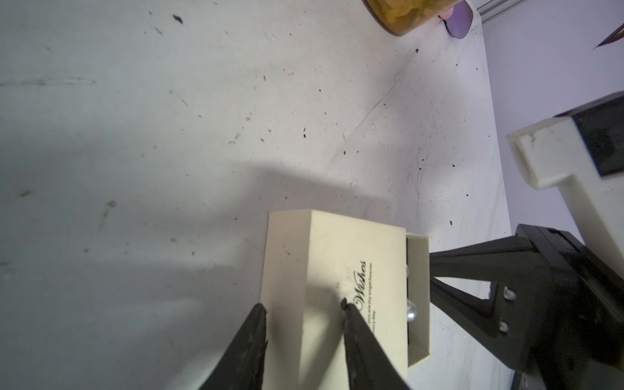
Question: Say the depth of the surface at (x=128, y=85). (Unit: centimetres) Tell me briefly.
Answer: About 8.4 cm.

Question: How far would I have to move to get from the surface at (x=409, y=51) to the surface at (x=128, y=85) in a straight line? (Unit: centimetres) Answer in a sentence.
Answer: It's about 27.7 cm.

Question: the surface at (x=389, y=260) further than 20 cm from cam
Yes or no?
Answer: no

Question: Tell me how far into the scene the surface at (x=150, y=307) sits, measured from the camera. (Unit: centimetres) Tell me briefly.
Answer: Somewhere near 8.4 cm.

Question: Who's closer to the camera, the surface at (x=132, y=36) or the surface at (x=409, y=51)? Answer in a sentence.
Answer: I'd say the surface at (x=132, y=36).

Question: For this image, determine the depth of the surface at (x=71, y=13). (Unit: centimetres) Tell me briefly.
Answer: Approximately 7.6 cm.

